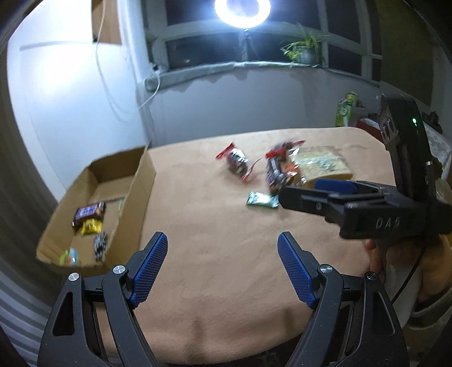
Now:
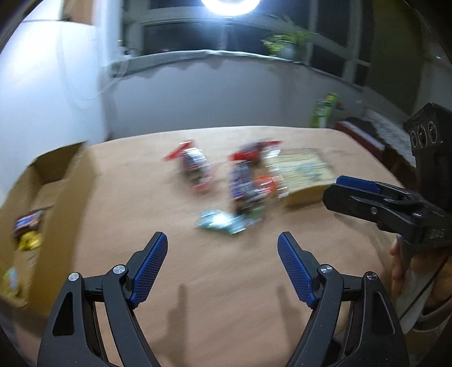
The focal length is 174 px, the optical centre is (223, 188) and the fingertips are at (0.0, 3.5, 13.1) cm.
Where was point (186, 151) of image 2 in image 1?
[230, 152]
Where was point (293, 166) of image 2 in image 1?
[311, 160]
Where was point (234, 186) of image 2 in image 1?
[268, 175]
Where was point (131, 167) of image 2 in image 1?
[183, 166]
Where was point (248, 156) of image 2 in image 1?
[278, 154]
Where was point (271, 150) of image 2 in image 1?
[296, 149]
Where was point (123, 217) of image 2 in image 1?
[183, 203]
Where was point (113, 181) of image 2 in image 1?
[169, 177]
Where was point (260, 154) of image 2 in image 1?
[287, 152]
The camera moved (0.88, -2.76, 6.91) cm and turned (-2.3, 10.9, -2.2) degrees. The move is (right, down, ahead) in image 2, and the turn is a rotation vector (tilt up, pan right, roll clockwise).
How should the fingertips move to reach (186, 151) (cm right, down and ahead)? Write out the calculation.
In image 1: (230, 152)
Lens distortion: too large to triangulate
Depth ≈ 24.7 cm
Right of the camera ≈ -5.3 cm
Down from the camera ≈ -5.4 cm
Offset = (right, down, depth) − fingertips = (-5.3, -5.4, 24.7) − (0.0, 3.5, 13.1) = (-5.3, -8.9, 11.6) cm
Would closing now pinch that exact spot? no
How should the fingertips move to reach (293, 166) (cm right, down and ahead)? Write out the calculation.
In image 1: (311, 160)
Lens distortion: too large to triangulate
Depth ≈ 22.5 cm
Right of the camera ≈ 9.7 cm
Down from the camera ≈ -3.0 cm
Offset = (right, down, depth) − fingertips = (9.7, -3.0, 22.5) − (0.0, 3.5, 13.1) = (9.7, -6.5, 9.4) cm
Would closing now pinch that exact spot? no
